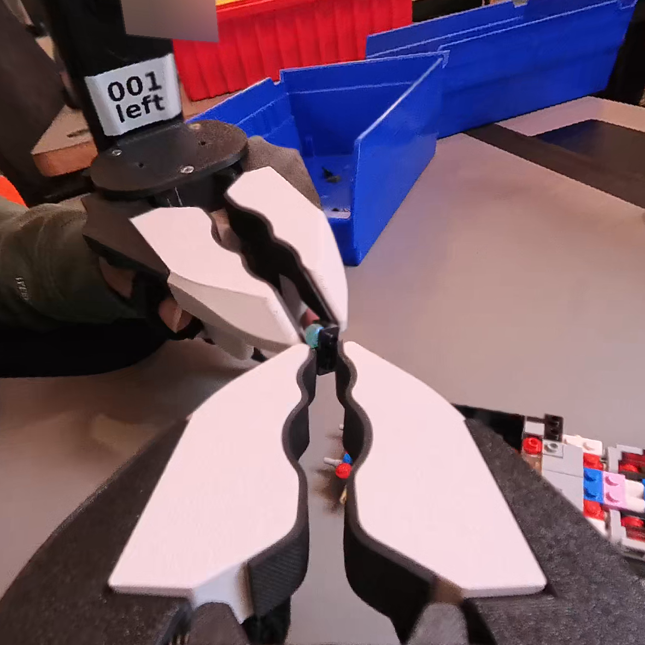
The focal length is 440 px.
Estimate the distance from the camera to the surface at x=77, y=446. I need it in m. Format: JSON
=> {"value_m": 0.270}
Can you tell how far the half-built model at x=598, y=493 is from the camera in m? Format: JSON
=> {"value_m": 0.171}
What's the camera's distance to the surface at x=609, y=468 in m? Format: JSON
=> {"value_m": 0.180}
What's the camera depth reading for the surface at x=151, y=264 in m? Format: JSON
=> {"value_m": 0.165}
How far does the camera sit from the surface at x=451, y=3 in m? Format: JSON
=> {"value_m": 3.406}
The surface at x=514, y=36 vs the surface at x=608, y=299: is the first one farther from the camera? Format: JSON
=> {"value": true}
